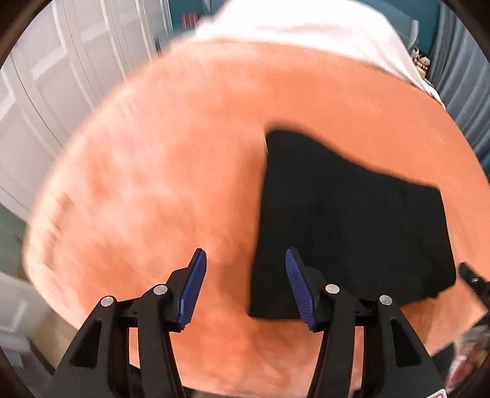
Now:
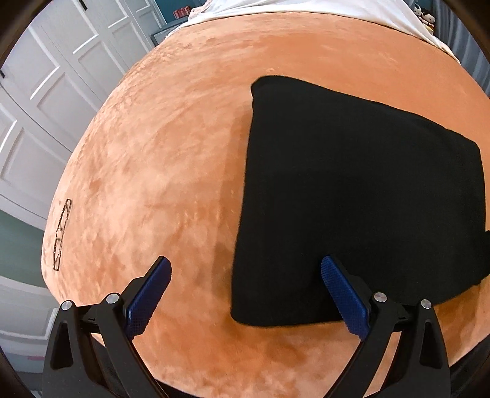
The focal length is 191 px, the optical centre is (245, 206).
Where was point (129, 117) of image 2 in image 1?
[137, 127]
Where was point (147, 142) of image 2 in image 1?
[157, 157]
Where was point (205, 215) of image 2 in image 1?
[216, 232]
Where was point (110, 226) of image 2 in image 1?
[118, 231]
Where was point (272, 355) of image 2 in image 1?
[270, 346]
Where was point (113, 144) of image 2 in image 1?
[121, 152]
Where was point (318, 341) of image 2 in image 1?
[306, 334]
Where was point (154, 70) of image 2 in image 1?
[162, 83]
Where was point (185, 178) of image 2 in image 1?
[197, 198]
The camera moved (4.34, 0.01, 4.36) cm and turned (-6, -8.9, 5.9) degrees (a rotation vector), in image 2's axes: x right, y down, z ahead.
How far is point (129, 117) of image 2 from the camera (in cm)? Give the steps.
In image 1: (137, 127)
Lens distortion: too large to triangulate
Depth by eye ≈ 31.3 cm
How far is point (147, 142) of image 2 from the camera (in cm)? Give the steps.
In image 1: (157, 157)
Lens distortion: too large to triangulate
Depth by eye ≈ 26.1 cm
